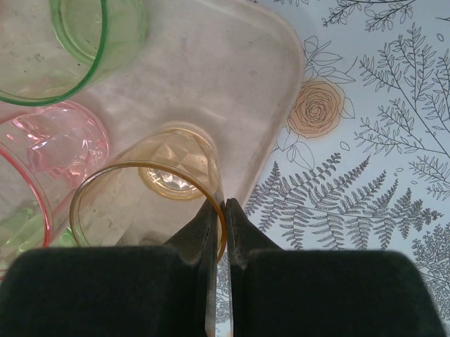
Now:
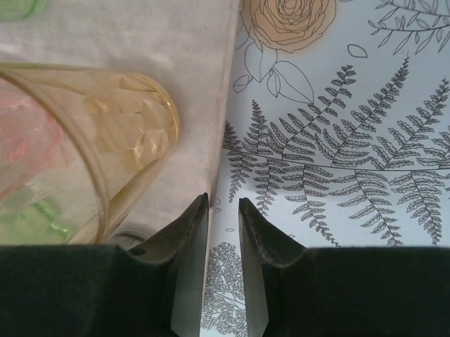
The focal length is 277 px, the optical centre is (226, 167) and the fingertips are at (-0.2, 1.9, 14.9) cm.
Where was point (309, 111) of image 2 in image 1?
[309, 174]
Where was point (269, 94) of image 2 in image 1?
[287, 159]
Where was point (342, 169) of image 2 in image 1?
[320, 211]
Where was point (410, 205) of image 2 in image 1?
[353, 236]
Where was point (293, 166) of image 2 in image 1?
[290, 205]
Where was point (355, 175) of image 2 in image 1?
[326, 215]
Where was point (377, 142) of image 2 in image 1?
[344, 198]
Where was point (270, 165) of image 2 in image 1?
[275, 203]
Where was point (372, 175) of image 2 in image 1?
[336, 216]
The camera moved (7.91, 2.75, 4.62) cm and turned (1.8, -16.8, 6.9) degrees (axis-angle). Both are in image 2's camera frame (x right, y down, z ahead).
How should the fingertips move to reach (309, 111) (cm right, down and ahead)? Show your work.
Same point in image 1: (309, 174)
Lens distortion: small
Without the rotation = (309, 174) rotated by (-1.8, 16.8, -6.9) degrees = (410, 168)
Shift in x = 410 − 309 = 101 px
Pixels from centre = 410 − 226 = 184 px
Depth = (focal length × move right − pixels from centre × move ahead) / shift = (277 × 7.91 − 184 × 4.62) / 101 = (2191.07 − 850.08) / 101 = 1340.99 / 101 = 13.3 cm
Right of the camera = (x − centre x) × depth / focal length = (309 − 226) × 13.3 / 277 = 4.0 cm
Down from the camera = (y − centre y) × depth / focal length = (111 − 167) × 13.3 / 277 = -2.7 cm
From the fingertips = (right, down, depth) − fingertips = (4.0, -2.7, 13.3) − (-0.2, 1.9, 14.9) = (4.2, -4.6, -1.6) cm
If I closed now, would that point be between the fingertips? no
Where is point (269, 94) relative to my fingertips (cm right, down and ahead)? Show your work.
Same point in image 1: (287, 159)
Lens distortion: small
Without the rotation = (287, 159) rotated by (-1.8, 16.8, -6.9) degrees = (380, 154)
Shift in x = 380 − 269 = 111 px
Pixels from centre = 380 − 226 = 154 px
Depth = (focal length × move right − pixels from centre × move ahead) / shift = (277 × 7.91 − 154 × 4.62) / 111 = (2191.07 − 711.48) / 111 = 1479.59 / 111 = 13.3 cm
Right of the camera = (x − centre x) × depth / focal length = (269 − 226) × 13.3 / 277 = 2.1 cm
Down from the camera = (y − centre y) × depth / focal length = (94 − 167) × 13.3 / 277 = -3.5 cm
From the fingertips = (right, down, depth) − fingertips = (2.1, -3.5, 13.3) − (-0.2, 1.9, 14.9) = (2.3, -5.4, -1.6) cm
If I closed now, would that point be between the fingertips? no
